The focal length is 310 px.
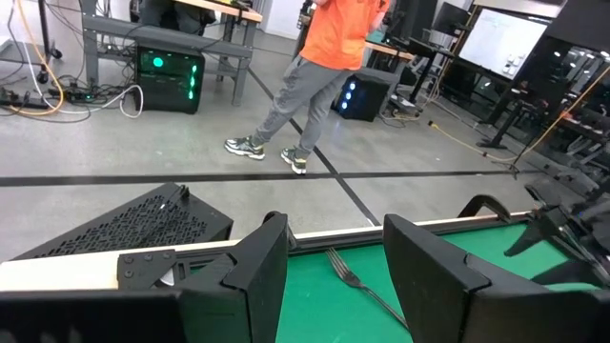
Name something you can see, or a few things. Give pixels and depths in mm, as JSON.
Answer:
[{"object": "dark fork", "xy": [354, 279], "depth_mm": 456}]

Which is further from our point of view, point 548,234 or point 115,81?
point 115,81

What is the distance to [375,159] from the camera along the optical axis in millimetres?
2858

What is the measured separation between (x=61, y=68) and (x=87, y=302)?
129.95 inches

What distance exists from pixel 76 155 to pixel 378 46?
287.1cm

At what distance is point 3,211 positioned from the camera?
1316mm

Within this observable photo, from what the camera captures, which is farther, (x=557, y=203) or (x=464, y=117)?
(x=464, y=117)

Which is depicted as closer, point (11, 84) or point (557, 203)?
point (557, 203)

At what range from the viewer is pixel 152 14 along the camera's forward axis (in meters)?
2.321

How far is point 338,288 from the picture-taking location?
0.440 metres

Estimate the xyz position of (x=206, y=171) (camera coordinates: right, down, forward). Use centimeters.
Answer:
(-64.9, -1.7, 196.6)

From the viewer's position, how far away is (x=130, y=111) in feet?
7.513

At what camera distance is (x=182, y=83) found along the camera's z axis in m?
2.396

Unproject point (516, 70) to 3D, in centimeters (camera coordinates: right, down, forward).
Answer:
(313.7, -157.9, 461.3)

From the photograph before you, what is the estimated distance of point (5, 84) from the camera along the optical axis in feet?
6.835

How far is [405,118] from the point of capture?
4143 millimetres

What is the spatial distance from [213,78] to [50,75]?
4.613ft

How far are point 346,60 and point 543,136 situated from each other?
342.4cm
